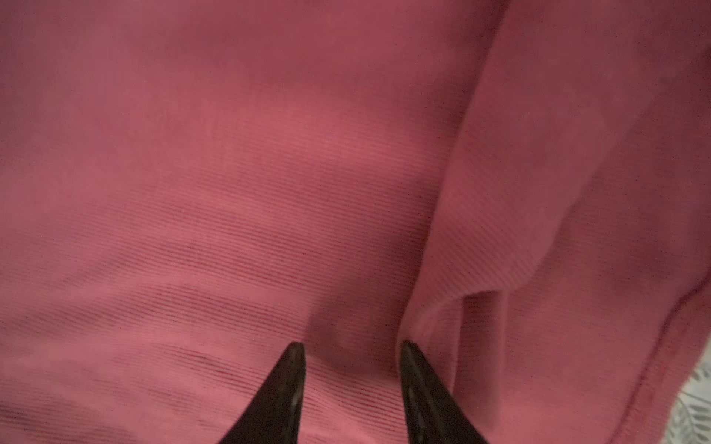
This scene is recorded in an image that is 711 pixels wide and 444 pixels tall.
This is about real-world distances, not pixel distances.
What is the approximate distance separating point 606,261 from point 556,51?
7.4 centimetres

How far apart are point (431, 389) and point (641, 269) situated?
3.73 inches

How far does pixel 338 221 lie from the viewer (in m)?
0.093

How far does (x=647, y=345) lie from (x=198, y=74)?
0.197 meters

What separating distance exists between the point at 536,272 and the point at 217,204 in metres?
0.125

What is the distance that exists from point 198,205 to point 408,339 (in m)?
0.092

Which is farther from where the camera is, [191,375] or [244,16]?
[191,375]

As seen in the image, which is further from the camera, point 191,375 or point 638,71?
point 191,375

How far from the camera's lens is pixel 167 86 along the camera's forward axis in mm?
89

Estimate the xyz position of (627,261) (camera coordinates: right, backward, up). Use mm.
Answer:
(104, -94, -16)

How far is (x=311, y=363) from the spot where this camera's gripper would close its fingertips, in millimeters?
21

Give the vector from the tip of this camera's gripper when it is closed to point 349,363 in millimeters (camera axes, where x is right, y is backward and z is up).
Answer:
(-1, -9, -7)

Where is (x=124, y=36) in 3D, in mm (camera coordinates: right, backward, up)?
(-81, -87, 59)

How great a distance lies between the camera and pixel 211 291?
10.2cm

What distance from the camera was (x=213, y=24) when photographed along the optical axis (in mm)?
85

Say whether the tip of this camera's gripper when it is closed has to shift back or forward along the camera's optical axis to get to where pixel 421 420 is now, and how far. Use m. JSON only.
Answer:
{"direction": "back", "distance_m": 0.021}

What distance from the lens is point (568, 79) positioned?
8.0cm

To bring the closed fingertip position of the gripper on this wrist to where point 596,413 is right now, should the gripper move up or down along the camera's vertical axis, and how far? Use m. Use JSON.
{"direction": "down", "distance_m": 0.028}

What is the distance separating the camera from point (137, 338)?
0.349 ft

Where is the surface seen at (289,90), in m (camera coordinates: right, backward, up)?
(-0.022, -0.087, 0.041)

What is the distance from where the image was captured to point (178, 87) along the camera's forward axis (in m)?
0.088

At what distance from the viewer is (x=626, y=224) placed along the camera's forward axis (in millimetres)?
91

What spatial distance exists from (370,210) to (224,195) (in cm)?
5.5

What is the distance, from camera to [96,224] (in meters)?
0.098
